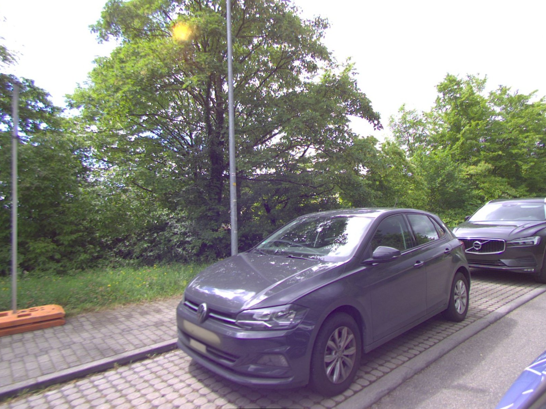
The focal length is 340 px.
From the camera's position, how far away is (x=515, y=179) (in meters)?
20.5

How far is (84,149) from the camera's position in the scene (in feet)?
38.5

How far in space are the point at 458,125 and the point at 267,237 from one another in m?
22.1

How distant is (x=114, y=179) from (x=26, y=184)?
1.99m

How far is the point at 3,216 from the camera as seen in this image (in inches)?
300

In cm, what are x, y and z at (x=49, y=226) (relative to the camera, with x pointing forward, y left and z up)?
(826, 554, -54)

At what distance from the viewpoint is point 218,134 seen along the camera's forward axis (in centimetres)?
1178

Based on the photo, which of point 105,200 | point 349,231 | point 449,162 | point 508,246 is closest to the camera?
point 349,231

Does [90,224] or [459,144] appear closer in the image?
[90,224]

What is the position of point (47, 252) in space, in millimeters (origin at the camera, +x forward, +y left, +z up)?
(7982, 5383, -1104)

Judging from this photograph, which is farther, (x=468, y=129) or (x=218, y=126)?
(x=468, y=129)

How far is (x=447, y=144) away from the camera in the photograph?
2230 cm

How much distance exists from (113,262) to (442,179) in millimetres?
15963

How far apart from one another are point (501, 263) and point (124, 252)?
9248 mm

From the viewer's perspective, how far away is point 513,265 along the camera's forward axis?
6309mm

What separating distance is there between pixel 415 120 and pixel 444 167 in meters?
4.06

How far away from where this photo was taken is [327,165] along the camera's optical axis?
36.9 ft

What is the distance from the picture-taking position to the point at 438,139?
885 inches

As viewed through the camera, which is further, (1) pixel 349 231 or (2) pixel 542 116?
(2) pixel 542 116

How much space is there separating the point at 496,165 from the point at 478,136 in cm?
217

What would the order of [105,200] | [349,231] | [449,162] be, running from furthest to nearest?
1. [449,162]
2. [105,200]
3. [349,231]

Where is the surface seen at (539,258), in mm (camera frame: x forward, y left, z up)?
(6219, -4774, -931)

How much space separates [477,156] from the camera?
763 inches
